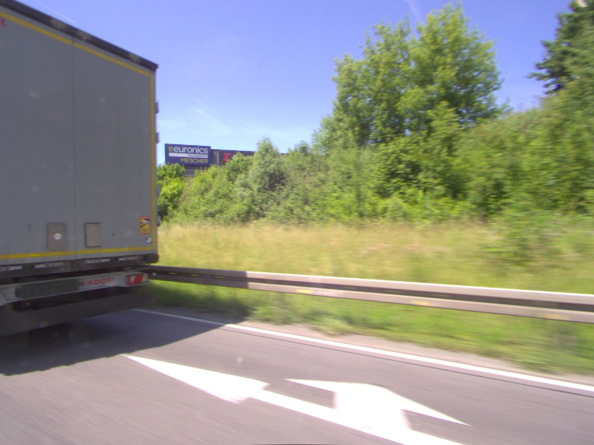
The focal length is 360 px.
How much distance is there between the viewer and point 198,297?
7.50 m

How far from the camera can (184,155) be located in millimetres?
57551

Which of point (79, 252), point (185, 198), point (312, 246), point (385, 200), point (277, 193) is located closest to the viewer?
point (79, 252)

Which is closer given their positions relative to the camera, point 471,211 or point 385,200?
point 471,211

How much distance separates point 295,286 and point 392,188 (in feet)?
51.5

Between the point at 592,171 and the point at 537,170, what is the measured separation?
74.8 inches

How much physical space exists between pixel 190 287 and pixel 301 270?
2945mm

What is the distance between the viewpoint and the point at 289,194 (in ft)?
86.6

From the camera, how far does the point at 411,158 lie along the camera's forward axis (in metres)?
20.0

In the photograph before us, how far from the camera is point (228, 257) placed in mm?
10508

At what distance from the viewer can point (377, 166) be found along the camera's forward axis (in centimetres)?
2151

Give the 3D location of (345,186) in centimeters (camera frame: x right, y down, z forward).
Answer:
(312, -224, 2373)

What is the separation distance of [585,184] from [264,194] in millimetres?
18640

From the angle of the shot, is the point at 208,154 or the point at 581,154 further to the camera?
the point at 208,154

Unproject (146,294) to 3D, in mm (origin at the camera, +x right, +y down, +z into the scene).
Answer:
(-2226, 1020, 5344)

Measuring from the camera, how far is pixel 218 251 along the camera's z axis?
39.8 feet

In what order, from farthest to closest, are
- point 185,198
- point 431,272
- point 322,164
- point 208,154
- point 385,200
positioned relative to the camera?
1. point 208,154
2. point 185,198
3. point 322,164
4. point 385,200
5. point 431,272

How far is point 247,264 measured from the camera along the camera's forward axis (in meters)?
10.1

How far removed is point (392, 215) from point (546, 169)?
22.1 feet

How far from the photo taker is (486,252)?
8.38m

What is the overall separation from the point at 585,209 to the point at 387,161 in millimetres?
9401

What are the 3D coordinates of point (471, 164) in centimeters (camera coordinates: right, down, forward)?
(834, -267, 1759)

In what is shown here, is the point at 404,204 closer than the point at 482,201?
No
